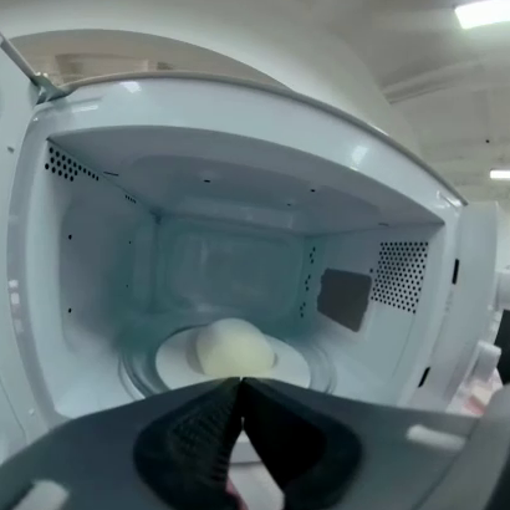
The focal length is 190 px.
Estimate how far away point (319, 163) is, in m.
0.089
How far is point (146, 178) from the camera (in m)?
0.144
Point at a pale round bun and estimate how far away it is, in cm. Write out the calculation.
Position in the image: (233, 346)
Opposite edges: (195, 349), (270, 346)
Apparent size = sqrt((270 - 195)^2 + (349 - 346)^2) = 75 px
Actual size: about 7.2 cm
Distance from the camera = focal length * actual size / apparent size = 190 * 7.2 / 75 = 18.2 cm
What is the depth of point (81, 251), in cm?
13.3
